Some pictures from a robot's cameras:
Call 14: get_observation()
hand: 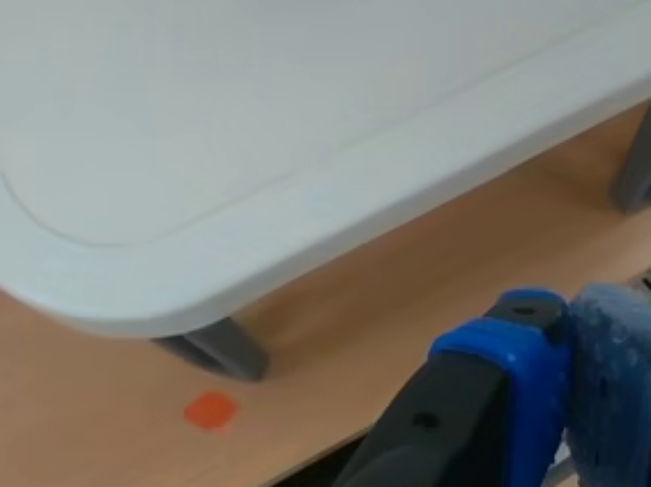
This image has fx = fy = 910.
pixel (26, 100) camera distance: 0.30 m
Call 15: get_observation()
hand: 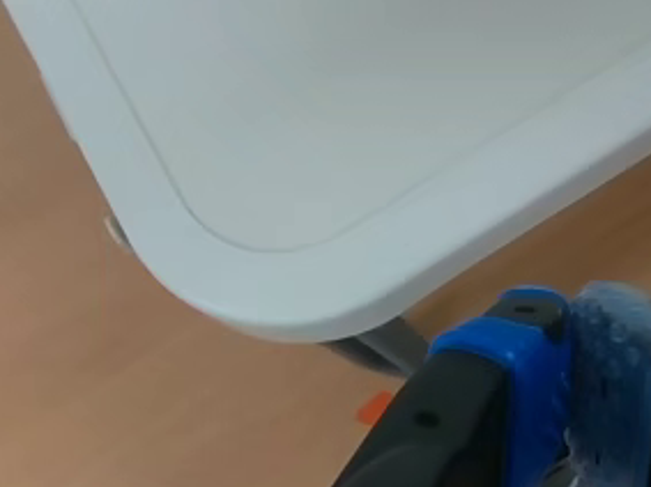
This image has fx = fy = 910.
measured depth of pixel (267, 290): 0.28 m
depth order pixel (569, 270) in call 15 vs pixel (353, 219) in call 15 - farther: pixel (569, 270) in call 15
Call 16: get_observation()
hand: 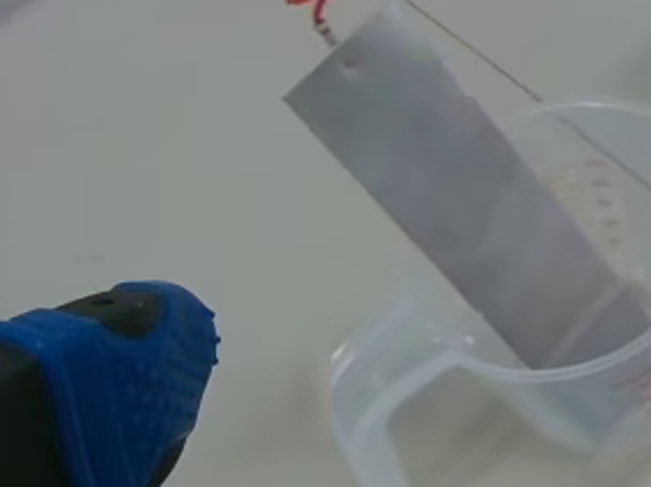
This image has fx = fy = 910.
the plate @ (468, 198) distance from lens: 0.28 m
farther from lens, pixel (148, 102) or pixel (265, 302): pixel (148, 102)
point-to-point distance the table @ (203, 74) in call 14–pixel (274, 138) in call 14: 0.03 m
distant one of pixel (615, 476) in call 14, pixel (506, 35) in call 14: pixel (506, 35) in call 14
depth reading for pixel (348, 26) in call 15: 0.29 m
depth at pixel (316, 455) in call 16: 0.34 m
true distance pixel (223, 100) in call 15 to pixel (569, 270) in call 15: 0.24 m
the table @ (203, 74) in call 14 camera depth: 0.30 m
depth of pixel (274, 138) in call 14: 0.29 m
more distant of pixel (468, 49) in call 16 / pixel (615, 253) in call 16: pixel (468, 49) in call 16
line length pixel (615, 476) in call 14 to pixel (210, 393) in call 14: 0.41 m
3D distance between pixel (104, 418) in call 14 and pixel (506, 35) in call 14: 0.32 m
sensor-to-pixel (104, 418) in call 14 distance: 0.51 m
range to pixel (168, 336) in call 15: 0.54 m
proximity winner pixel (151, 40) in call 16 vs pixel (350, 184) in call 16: pixel (350, 184) in call 16
